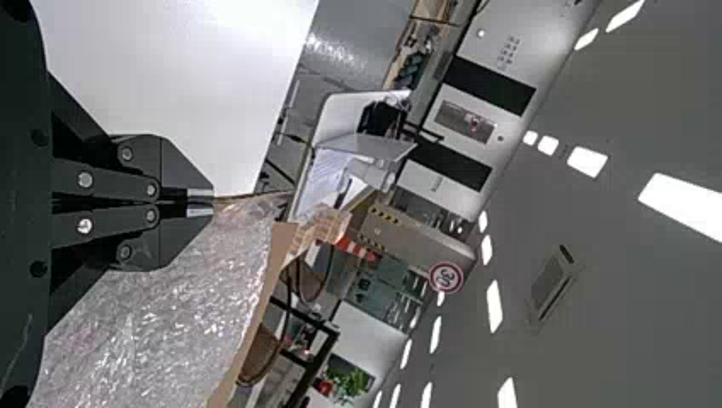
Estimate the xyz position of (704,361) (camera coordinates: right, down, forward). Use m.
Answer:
(1.814, 0.843, 1.939)

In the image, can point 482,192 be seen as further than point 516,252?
Yes

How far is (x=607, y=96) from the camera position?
539.1 cm

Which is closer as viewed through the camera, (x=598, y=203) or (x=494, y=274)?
(x=598, y=203)

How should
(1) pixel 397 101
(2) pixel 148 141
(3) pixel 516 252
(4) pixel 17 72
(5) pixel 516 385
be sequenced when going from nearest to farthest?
(4) pixel 17 72
(2) pixel 148 141
(1) pixel 397 101
(5) pixel 516 385
(3) pixel 516 252

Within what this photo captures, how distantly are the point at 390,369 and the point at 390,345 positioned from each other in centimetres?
77.0

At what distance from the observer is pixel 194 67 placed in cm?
34.9

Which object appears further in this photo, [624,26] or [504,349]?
[624,26]

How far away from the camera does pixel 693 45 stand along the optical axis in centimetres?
368.6

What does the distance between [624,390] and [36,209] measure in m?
3.13

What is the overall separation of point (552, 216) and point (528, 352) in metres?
2.09

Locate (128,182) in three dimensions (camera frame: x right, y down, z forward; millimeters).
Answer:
(-90, -8, 141)

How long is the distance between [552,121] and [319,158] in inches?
314.87

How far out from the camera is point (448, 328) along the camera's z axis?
757.2 cm

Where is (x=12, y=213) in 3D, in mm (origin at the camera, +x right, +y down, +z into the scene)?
(-95, 3, 100)

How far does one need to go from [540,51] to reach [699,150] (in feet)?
25.44

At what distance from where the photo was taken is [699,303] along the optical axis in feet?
6.99

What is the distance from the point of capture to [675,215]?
8.597 feet

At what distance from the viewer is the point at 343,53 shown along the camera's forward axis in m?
3.12

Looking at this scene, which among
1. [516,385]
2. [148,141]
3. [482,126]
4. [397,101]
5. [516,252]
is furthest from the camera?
[482,126]

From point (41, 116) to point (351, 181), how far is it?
159.1 cm

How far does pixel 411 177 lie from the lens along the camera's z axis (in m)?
11.22

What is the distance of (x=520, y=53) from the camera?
9575 millimetres
